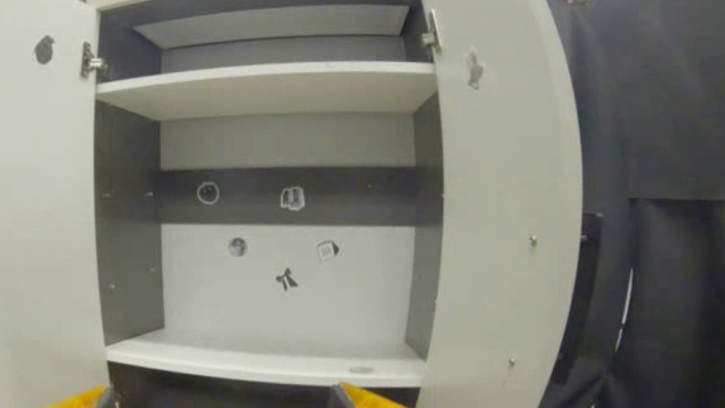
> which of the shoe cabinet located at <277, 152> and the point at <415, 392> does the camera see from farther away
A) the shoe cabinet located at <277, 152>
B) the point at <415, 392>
A
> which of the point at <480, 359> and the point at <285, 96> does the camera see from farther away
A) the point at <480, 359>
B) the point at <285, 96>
B
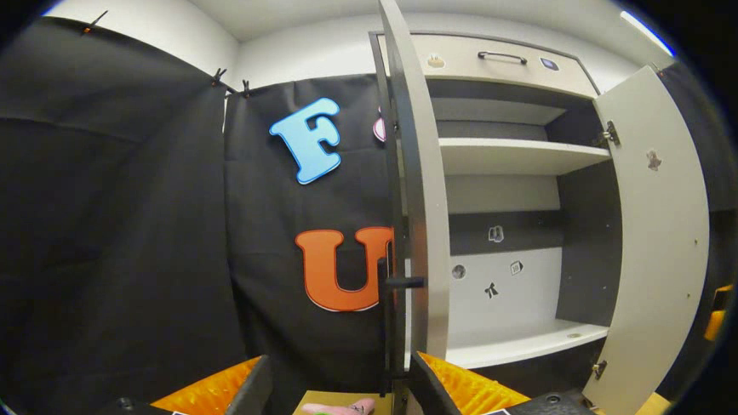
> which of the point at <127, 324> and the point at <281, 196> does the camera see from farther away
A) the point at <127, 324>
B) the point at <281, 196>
B
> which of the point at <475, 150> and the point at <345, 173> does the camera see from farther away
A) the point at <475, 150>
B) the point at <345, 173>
B
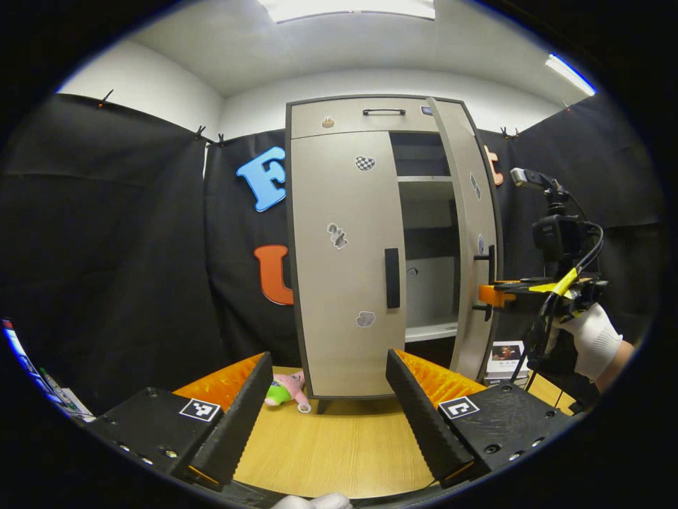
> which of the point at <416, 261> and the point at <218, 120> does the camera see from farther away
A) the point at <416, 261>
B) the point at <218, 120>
B
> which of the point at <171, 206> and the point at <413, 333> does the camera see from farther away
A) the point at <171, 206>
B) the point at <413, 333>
A
